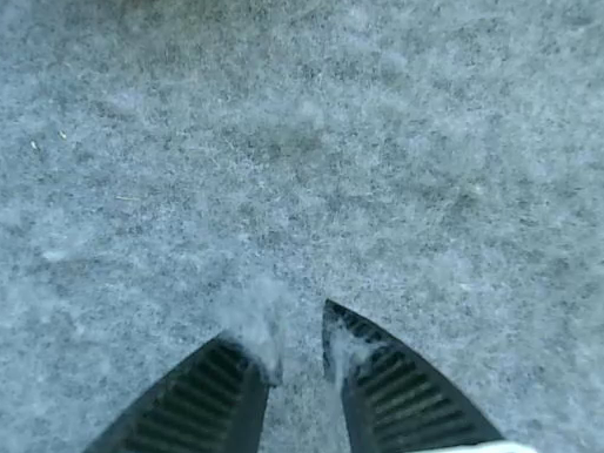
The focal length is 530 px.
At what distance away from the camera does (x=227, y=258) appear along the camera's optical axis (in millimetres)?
138

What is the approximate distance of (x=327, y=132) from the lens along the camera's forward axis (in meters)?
0.139

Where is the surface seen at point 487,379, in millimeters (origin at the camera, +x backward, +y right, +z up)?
(-127, 45, -37)

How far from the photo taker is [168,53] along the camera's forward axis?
146 millimetres

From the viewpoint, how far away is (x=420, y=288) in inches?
5.18

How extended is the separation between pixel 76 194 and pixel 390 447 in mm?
106

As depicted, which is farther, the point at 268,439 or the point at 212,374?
the point at 268,439

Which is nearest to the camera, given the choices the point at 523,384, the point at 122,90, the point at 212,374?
the point at 212,374

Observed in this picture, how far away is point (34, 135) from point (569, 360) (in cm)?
15.0

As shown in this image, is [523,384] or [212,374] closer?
[212,374]

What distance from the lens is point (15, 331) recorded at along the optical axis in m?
0.142

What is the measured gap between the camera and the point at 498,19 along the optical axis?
0.137m

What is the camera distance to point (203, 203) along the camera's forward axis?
0.461 feet

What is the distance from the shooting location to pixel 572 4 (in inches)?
5.30

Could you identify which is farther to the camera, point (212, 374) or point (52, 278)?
point (52, 278)

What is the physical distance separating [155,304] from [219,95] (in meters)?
0.058

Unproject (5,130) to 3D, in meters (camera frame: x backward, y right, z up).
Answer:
(-0.149, -0.082, 0.026)

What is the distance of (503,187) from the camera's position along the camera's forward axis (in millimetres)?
132

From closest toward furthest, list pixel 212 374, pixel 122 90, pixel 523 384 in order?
pixel 212 374, pixel 523 384, pixel 122 90

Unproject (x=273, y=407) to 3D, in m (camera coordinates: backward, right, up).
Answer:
(-0.133, -0.007, -0.046)

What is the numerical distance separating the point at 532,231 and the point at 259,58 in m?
0.083

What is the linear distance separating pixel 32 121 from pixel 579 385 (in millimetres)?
157

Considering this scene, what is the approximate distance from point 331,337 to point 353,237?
1.23 inches
